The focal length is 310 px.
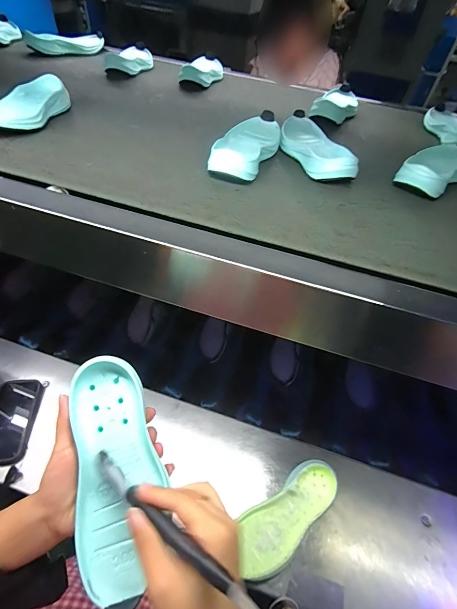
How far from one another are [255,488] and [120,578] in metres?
0.335

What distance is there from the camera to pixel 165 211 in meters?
0.376

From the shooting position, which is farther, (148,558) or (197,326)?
(197,326)

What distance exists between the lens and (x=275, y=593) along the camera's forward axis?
46.5cm

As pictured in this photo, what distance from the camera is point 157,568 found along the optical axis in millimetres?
208

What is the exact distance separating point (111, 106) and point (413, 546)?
3.190 ft

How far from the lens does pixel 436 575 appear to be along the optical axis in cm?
50.4

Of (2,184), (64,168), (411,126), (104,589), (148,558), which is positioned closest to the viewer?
(148,558)

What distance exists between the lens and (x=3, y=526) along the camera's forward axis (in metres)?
0.283

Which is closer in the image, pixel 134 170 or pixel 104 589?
pixel 104 589

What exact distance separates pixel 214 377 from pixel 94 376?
0.468 meters

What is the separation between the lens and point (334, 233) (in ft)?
1.244

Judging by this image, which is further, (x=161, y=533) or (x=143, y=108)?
(x=143, y=108)

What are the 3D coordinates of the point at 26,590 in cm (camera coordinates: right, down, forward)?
(-19.8, 28.0, 29.9)

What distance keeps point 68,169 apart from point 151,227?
0.604 ft

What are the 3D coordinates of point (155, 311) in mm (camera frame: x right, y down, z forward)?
(-187, 19, 785)

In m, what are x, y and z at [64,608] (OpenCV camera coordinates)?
(-0.200, 0.373, 0.375)

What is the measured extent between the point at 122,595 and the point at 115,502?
6.8 centimetres

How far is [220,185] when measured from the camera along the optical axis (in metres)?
0.435

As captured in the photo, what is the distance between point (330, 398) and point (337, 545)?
11.17 inches

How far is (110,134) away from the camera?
1.657 feet

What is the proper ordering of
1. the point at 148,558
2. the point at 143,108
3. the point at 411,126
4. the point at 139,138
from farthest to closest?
the point at 411,126
the point at 143,108
the point at 139,138
the point at 148,558

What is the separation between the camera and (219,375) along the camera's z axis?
0.767 meters
